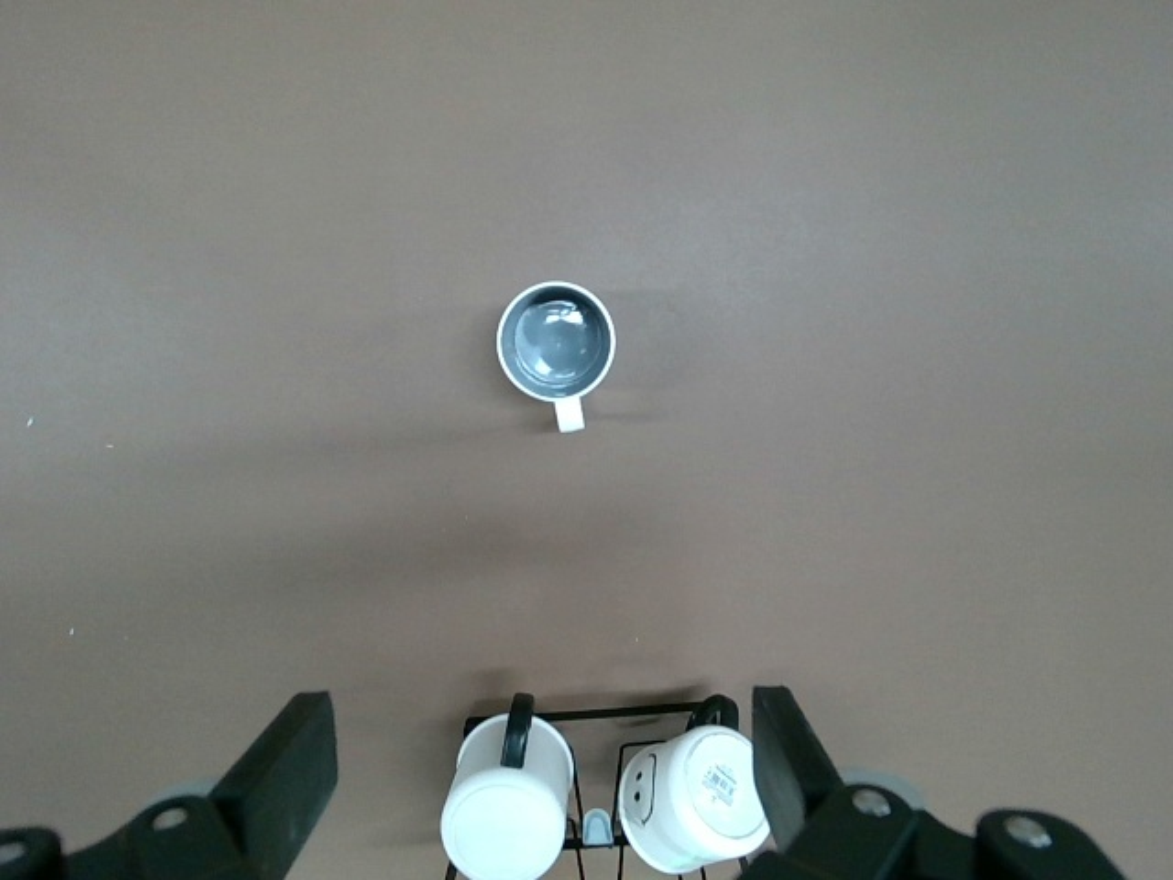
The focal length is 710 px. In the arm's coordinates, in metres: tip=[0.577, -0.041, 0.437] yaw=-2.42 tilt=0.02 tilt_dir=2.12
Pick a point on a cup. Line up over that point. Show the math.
Cup: at (556, 330)
Going straight down, the gripper lands at: (574, 444)
Gap right in the image ≈ -0.012 m
Gap up in the image ≈ 0.095 m
Image right, in the arm's axes = (cos(yaw), sin(yaw)) = (cos(-2.42), sin(-2.42)) = (-0.751, -0.661)
Image up, in the arm's axes = (-sin(yaw), cos(yaw)) = (0.661, -0.751)
Move = gap right · image right + gap up · image up = -0.012 · (-0.751, -0.661) + 0.095 · (0.661, -0.751) = (0.072, -0.063) m
New position = tip + move = (0.577, -0.041) + (0.072, -0.063) = (0.649, -0.104) m
Length of the move = √(0.072² + (-0.063)²) = 0.096 m
Lined up before moving (within 0.02 m)? 0.096 ≥ 0.02, so no
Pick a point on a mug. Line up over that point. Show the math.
Mug: at (503, 824)
Going straight down, the gripper lands at: (574, 444)
Gap right in the image ≈ -0.051 m
Gap up in the image ≈ -0.244 m
Image right, in the arm's axes = (cos(yaw), sin(yaw)) = (cos(-2.42), sin(-2.42)) = (-0.751, -0.661)
Image up, in the arm's axes = (-sin(yaw), cos(yaw)) = (0.661, -0.751)
Move = gap right · image right + gap up · image up = -0.051 · (-0.751, -0.661) + (-0.244) · (0.661, -0.751) = (-0.123, 0.217) m
New position = tip + move = (0.577, -0.041) + (-0.123, 0.217) = (0.454, 0.176) m
Length of the move = √((-0.123)² + 0.217²) = 0.249 m
Lined up before moving (within 0.02 m)? 0.249 ≥ 0.02, so no
